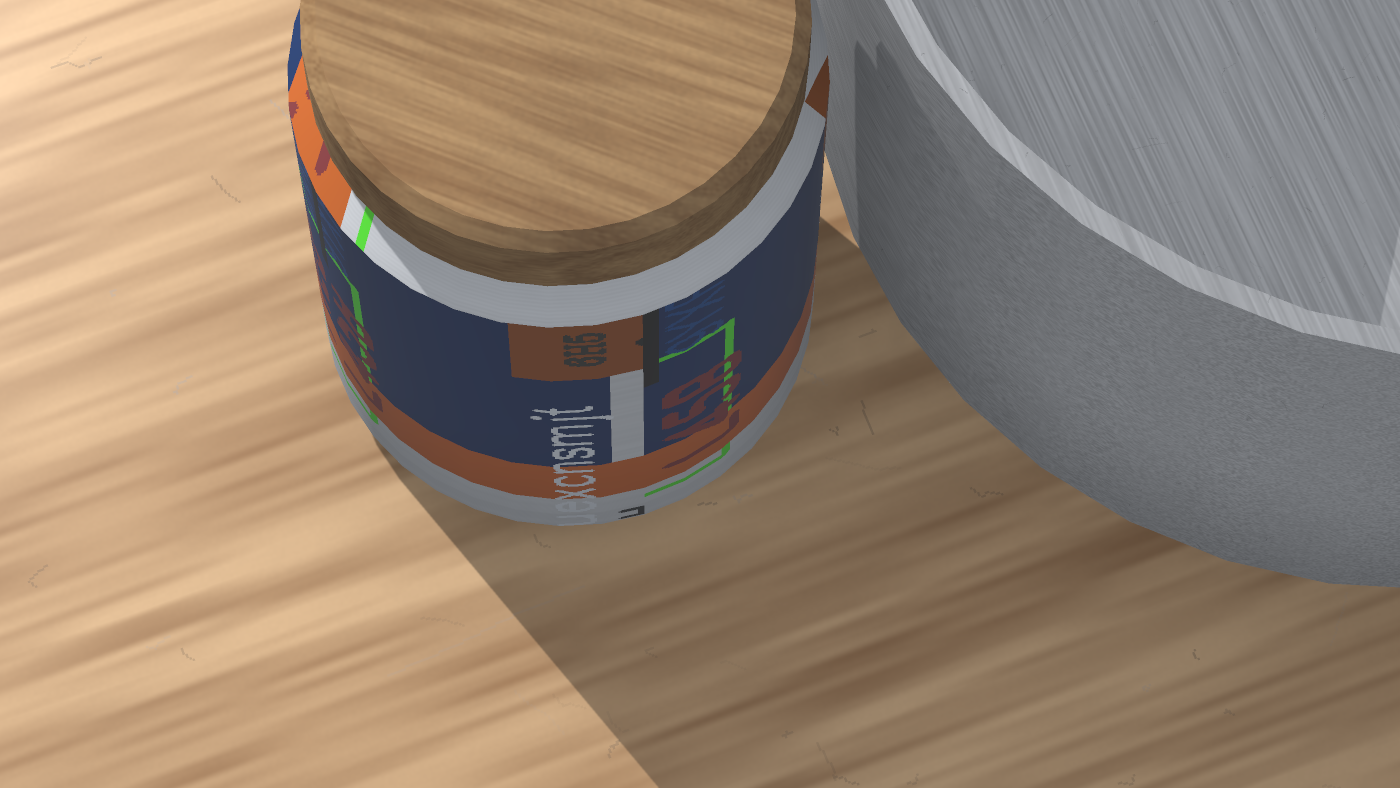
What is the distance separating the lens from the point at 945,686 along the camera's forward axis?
708 millimetres

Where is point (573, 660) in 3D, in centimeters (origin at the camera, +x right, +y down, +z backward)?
(-1.7, 3.6, -70.9)

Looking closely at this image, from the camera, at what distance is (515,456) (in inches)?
26.93

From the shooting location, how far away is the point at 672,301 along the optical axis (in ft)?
2.095

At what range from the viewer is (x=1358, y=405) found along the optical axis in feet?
2.112

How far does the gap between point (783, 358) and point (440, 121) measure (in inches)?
3.43

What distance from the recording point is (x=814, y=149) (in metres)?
0.646

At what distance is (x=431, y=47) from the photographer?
0.628m

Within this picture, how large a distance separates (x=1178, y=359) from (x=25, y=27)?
18.7 centimetres

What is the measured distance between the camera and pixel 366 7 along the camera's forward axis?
0.630 meters

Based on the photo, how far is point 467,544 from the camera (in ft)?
2.344

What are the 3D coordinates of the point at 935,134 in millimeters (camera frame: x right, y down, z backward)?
(29, -32, -651)

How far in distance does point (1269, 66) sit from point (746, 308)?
0.113m

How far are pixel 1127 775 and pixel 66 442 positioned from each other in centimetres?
15.3

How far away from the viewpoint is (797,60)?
2.064 ft

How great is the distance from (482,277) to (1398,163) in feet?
0.517

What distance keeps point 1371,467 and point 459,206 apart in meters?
0.126

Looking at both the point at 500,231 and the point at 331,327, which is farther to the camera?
the point at 331,327

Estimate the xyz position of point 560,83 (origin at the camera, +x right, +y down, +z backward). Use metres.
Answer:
(-0.017, -0.037, -0.627)

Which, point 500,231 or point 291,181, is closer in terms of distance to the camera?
point 500,231
